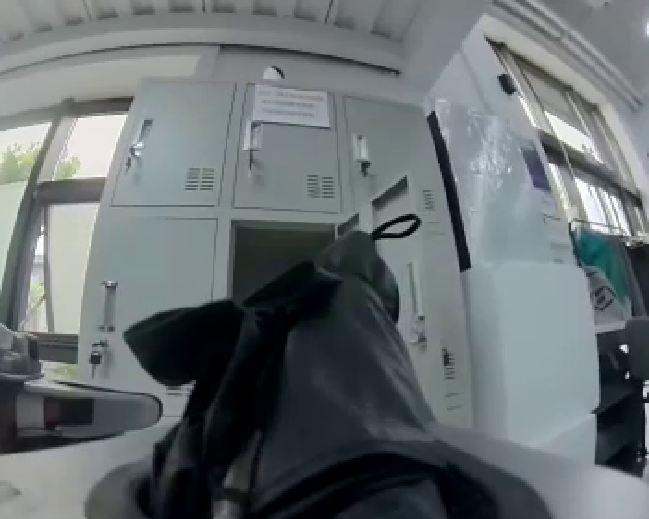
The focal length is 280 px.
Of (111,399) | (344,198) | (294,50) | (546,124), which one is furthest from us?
(546,124)

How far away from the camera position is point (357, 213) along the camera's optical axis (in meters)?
0.58

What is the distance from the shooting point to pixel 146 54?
1.23 m

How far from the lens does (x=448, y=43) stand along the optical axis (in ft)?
4.35

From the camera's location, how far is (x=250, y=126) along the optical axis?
2.278 ft

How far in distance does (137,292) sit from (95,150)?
140.0 centimetres

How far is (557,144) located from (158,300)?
3639 millimetres

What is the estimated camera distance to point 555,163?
228.2 cm

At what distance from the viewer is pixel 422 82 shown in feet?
5.23

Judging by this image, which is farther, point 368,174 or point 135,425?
point 368,174

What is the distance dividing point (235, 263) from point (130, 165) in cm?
36.3

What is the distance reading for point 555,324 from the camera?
2.228 feet

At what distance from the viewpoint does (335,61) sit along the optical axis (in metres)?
1.51

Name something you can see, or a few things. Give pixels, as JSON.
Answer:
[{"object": "umbrella", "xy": [298, 436]}, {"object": "open locker", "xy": [280, 261]}]

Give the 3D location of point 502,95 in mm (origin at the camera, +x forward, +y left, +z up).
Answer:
(1907, -1443, 1357)

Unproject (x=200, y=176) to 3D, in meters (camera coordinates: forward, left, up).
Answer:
(0.620, 0.292, 0.201)

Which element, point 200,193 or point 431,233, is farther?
point 431,233

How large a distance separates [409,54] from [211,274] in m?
1.77
